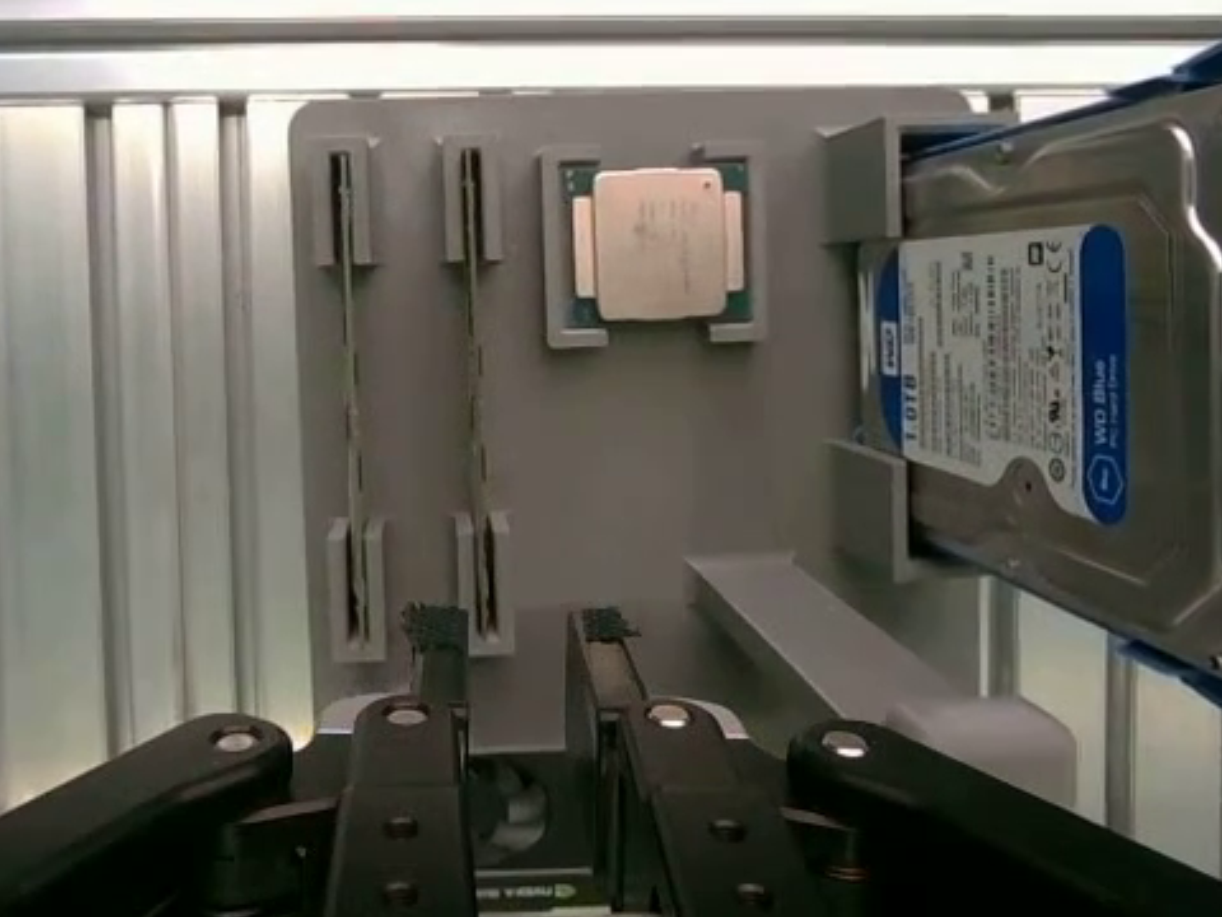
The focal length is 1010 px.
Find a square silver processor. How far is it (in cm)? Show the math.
Pixel: (658, 248)
Opposite edges: (576, 244), (729, 244)
Apparent size = 729 - 576 = 153 px
Physical size ≈ 4.4 cm
Depth = focal length · physical size / apparent size = 1010 · 4.4 / 153 = 29.0 cm
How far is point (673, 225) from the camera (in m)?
0.29
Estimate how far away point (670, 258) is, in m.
0.29
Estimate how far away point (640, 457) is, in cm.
30.2
